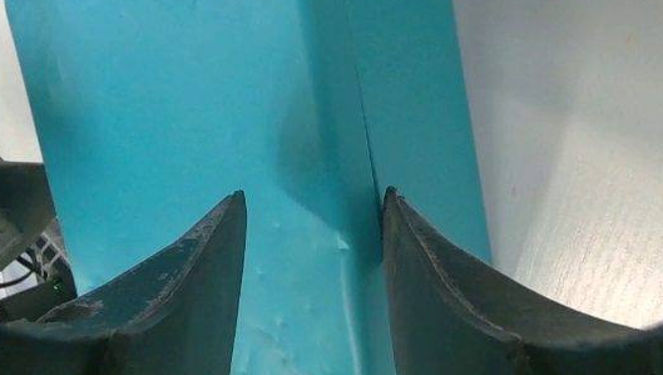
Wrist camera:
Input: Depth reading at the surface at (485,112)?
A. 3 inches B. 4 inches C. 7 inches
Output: C.
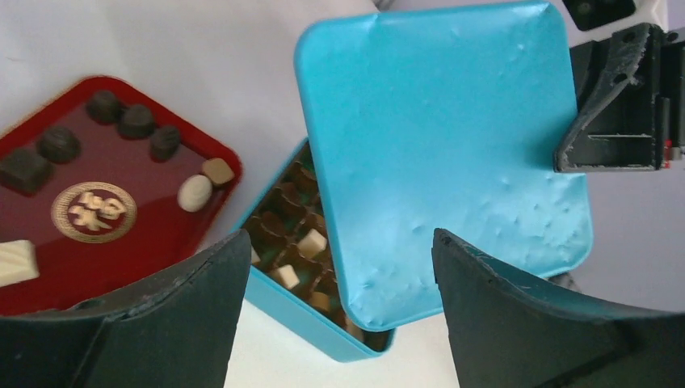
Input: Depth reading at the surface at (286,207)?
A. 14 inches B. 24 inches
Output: A.
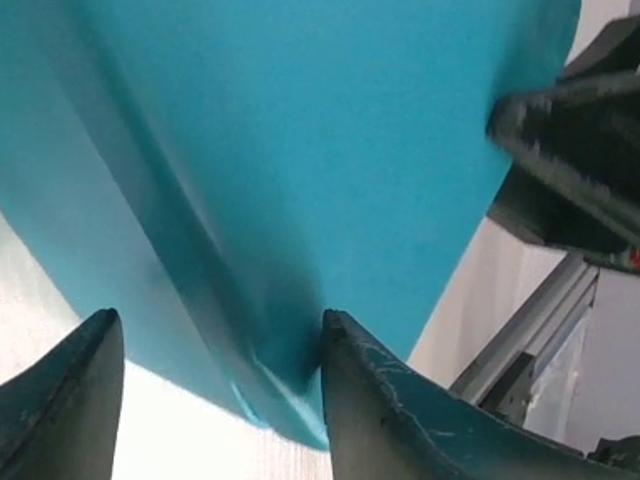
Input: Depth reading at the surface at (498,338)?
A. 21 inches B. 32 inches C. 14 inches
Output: A.
